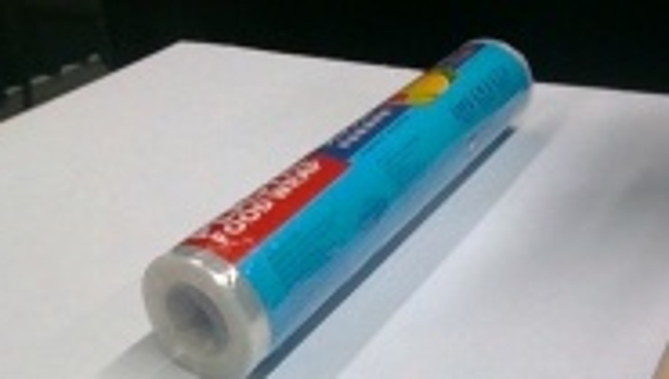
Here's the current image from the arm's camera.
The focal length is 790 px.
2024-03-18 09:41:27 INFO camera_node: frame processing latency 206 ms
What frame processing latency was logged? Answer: 206 ms
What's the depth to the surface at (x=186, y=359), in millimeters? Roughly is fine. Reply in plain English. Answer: Somewhere near 329 millimetres.
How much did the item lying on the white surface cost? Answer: I can't tell its price from the photo.
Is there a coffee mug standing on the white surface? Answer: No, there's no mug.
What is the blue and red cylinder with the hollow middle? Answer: A roll of food wrap
